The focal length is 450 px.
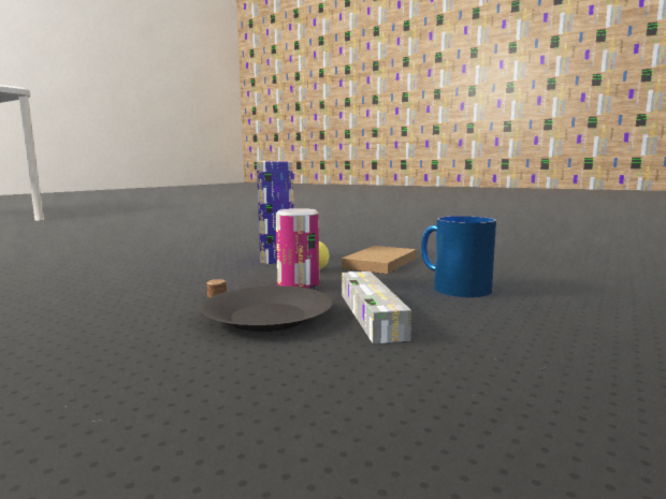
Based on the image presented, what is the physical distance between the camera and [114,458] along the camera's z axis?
0.30m

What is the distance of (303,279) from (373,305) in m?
0.20

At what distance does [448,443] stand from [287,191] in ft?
2.07

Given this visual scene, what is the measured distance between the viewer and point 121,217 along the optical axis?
1.72 m

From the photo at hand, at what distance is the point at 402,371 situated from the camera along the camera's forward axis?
0.43m

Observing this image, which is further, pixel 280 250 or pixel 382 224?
pixel 382 224

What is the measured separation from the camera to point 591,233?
4.129 feet

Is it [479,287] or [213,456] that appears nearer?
[213,456]

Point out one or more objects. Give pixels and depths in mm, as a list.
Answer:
- can (298, 247): 680 mm
- plate (266, 307): 607 mm
- box (376, 308): 497 mm

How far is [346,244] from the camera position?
1.11m

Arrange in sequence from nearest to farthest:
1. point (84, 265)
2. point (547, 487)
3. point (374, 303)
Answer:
point (547, 487) → point (374, 303) → point (84, 265)

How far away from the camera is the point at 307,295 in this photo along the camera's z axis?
62.3cm

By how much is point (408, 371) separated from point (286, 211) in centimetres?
33.8

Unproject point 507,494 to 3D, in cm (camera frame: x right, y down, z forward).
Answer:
(10.3, 14.4, 26.7)

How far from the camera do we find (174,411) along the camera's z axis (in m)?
0.36

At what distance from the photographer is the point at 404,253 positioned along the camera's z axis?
880 millimetres

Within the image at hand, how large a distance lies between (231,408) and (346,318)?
0.780 feet

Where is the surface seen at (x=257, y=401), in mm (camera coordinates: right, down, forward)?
(-62, 125, 372)
